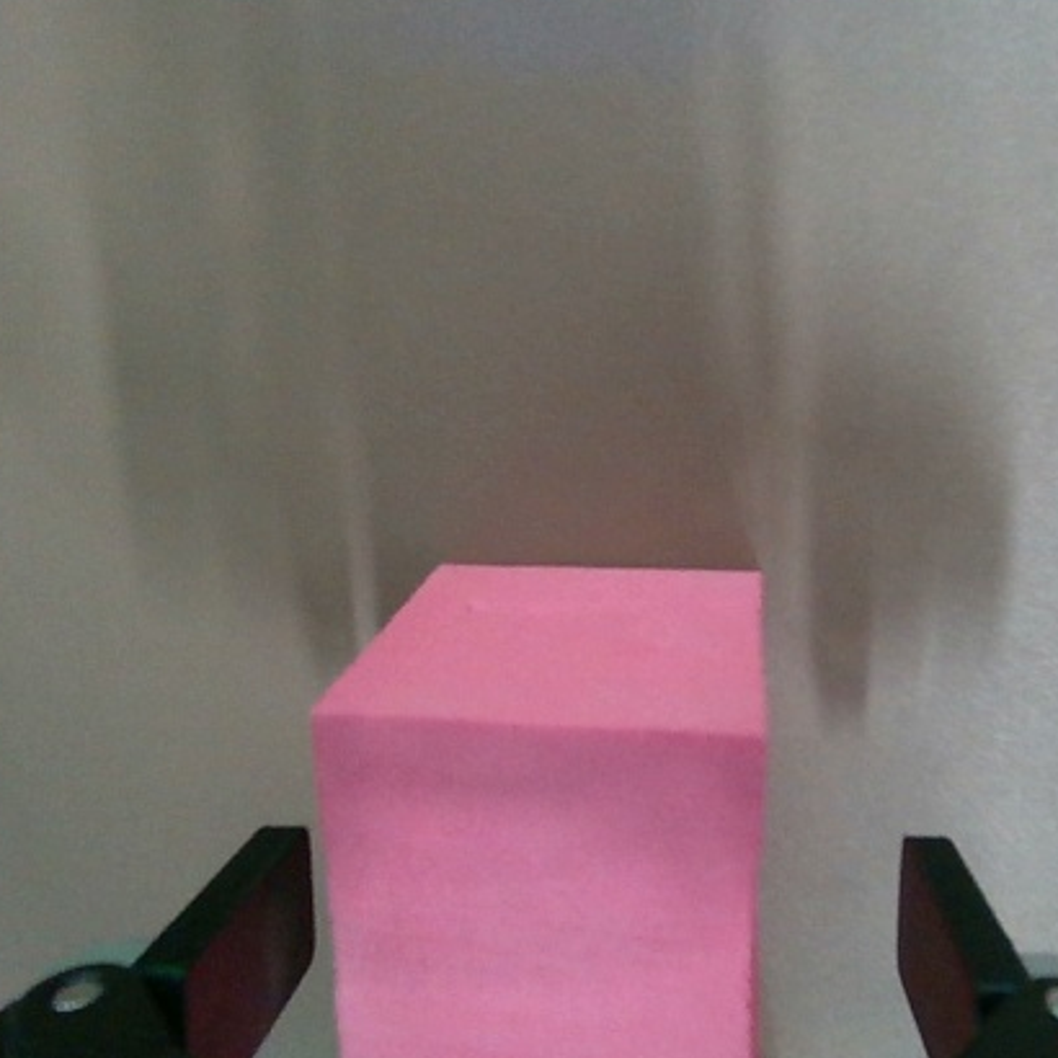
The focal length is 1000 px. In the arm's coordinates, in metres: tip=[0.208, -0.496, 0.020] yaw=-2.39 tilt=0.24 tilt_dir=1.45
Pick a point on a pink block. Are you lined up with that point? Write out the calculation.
Pink block: at (540, 749)
Going straight down, the gripper lands at: (608, 887)
Gap right in the image ≈ 0.001 m
Gap up in the image ≈ 0.041 m
Image right, in the arm's axes = (cos(yaw), sin(yaw)) = (cos(-2.39), sin(-2.39)) = (-0.731, -0.683)
Image up, in the arm's axes = (-sin(yaw), cos(yaw)) = (0.683, -0.731)
Move = gap right * image right + gap up * image up = 0.001 * (-0.731, -0.683) + 0.041 * (0.683, -0.731) = (0.027, -0.031) m
New position = tip + move = (0.208, -0.496) + (0.027, -0.031) = (0.235, -0.527) m
Distance to move = sqrt(0.027^2 + (-0.031)^2) = 0.041 m
Lined up (within 0.02 m)? 0.041 >= 0.02, so no
